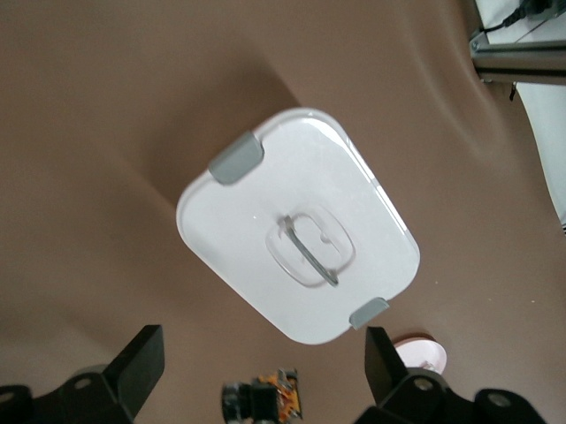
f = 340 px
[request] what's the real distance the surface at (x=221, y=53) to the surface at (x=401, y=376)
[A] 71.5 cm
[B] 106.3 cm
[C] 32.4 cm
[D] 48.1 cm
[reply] D
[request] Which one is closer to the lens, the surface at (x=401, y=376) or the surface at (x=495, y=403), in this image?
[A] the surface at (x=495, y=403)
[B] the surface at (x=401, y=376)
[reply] A
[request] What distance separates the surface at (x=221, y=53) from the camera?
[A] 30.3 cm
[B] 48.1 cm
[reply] B
